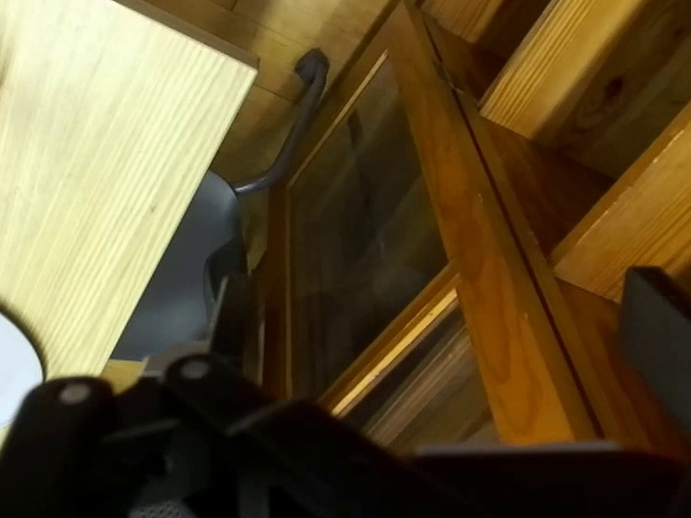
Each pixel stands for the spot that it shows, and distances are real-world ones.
| the spot at pixel column 191, row 492 to the spot at pixel column 511, row 397 dist | 423 mm |
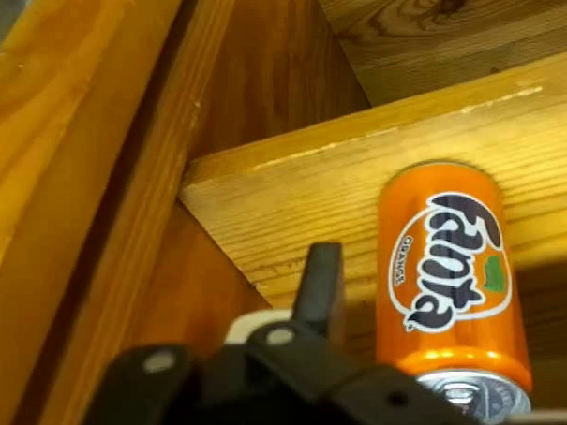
| the spot at pixel column 322, row 279 to the spot at pixel column 75, row 381 dist | 115 mm |
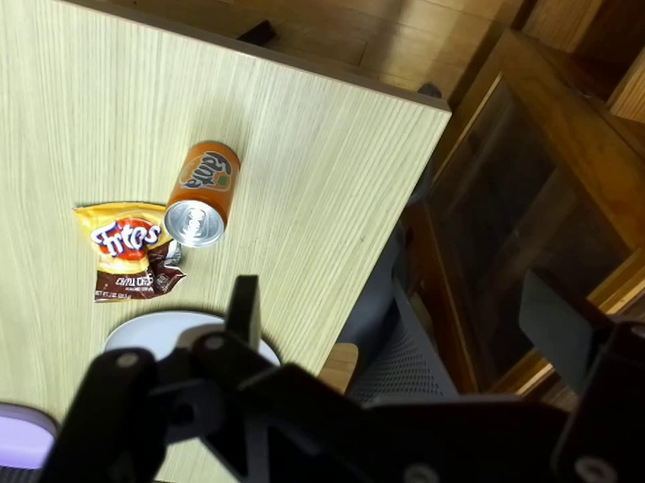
| the spot at pixel column 210, row 281 to the spot at pixel column 210, row 96 dist | 248 mm |
